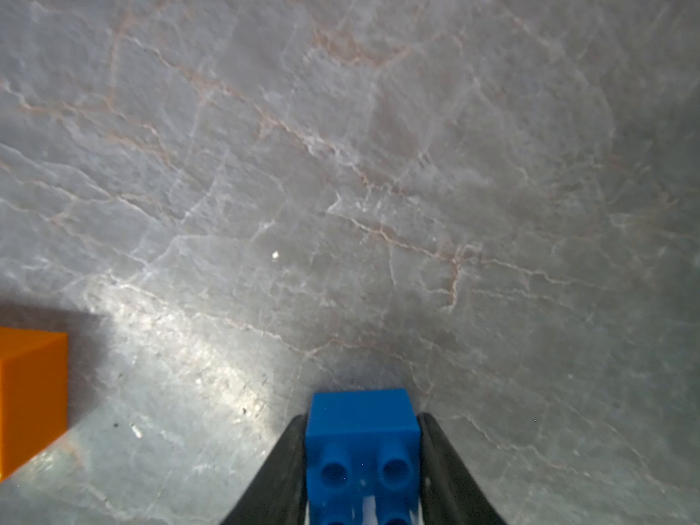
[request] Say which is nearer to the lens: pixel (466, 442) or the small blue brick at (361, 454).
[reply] The small blue brick at (361, 454), I think.
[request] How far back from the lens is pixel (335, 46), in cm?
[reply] Pixel (335, 46) sits about 9 cm away.
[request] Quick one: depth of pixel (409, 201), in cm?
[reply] I'd estimate 9 cm.
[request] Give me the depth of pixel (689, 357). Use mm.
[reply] Roughly 99 mm from the viewpoint.
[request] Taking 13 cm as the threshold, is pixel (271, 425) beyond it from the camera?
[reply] no
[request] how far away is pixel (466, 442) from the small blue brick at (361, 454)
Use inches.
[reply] Roughly 2 in.
